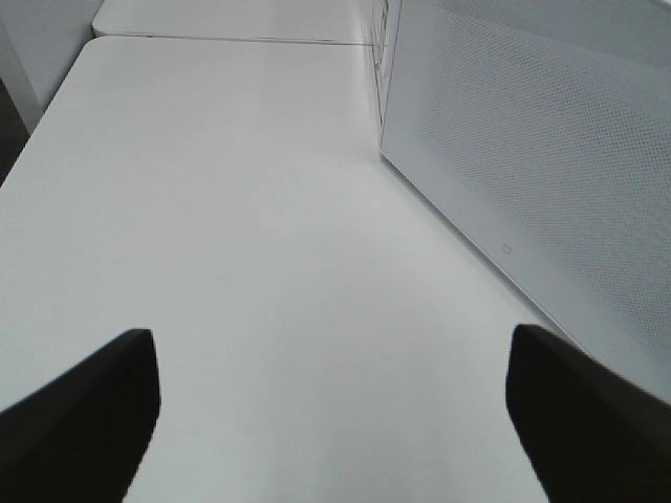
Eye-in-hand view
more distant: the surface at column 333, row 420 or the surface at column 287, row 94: The surface at column 287, row 94
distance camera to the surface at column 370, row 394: 356 mm
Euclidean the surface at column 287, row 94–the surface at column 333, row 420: 385 mm
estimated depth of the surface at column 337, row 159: 525 mm
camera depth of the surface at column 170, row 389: 350 mm
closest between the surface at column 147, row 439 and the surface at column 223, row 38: The surface at column 147, row 439
